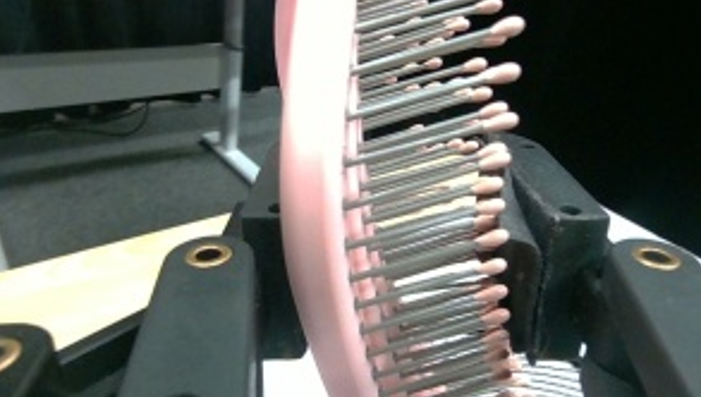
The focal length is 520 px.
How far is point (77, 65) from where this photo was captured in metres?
1.440

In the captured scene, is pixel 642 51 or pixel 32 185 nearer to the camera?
pixel 642 51

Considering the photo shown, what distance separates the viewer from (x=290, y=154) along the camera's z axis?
0.072m

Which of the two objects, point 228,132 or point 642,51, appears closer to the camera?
point 642,51

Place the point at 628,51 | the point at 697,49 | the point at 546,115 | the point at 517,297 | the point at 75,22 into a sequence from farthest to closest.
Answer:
the point at 75,22 > the point at 546,115 > the point at 628,51 > the point at 697,49 > the point at 517,297

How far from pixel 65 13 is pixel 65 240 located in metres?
0.649

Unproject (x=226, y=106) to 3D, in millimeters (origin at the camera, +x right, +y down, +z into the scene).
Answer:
(-410, -305, 1731)

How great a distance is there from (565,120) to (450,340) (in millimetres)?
1109

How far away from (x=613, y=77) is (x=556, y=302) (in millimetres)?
1045

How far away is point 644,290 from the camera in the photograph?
0.067m

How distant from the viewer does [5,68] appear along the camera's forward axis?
4.373 feet

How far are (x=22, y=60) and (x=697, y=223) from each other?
157.6 centimetres

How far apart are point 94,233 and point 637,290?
4.915ft

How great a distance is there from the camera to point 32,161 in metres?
1.626

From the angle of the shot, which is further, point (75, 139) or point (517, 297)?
point (75, 139)

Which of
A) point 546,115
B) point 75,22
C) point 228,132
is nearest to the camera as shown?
point 546,115

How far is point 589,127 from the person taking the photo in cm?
104.3

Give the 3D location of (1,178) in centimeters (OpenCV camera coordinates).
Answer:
(-100.7, -5.9, 152.4)

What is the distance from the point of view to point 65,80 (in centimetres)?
143.7

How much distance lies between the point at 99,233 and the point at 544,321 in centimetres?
147.6

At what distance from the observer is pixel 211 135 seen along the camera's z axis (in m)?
1.921

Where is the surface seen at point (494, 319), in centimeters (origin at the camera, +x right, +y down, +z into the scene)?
(2.4, 2.0, 8.6)

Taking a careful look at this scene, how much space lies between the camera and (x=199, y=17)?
175.1cm
